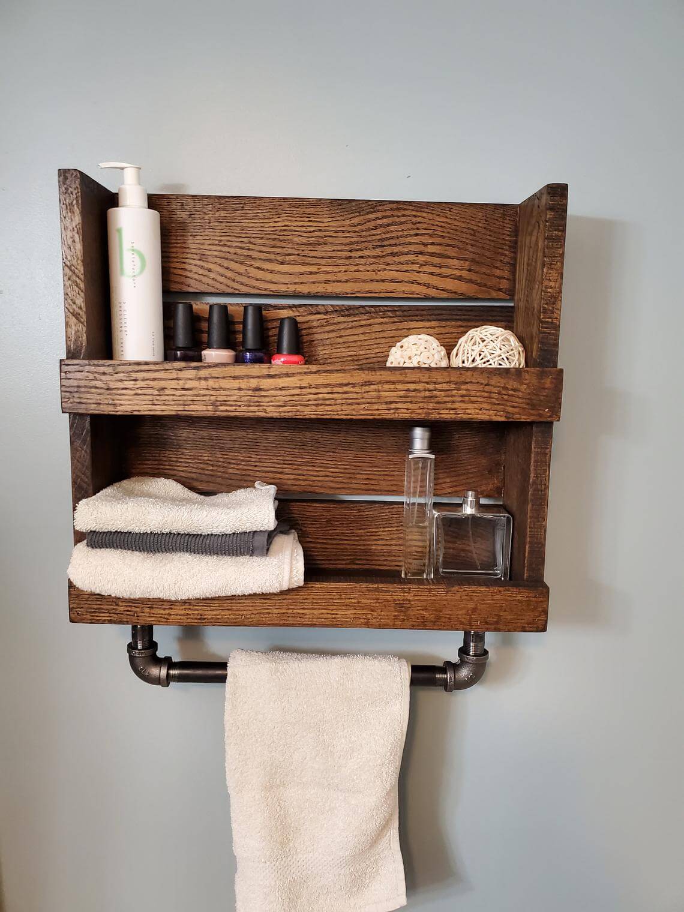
Let's figure out how wide the white lotion pump bottle @ (134, 273) is. Probably around 4.4 cm.
Can u tell how long the folded gray towel @ (188, 543) is close to 17.4 cm
Which is greater in size, the tall clear perfume bottle @ (419, 506) or the folded white towel @ (187, 572)? The folded white towel, at its longest.
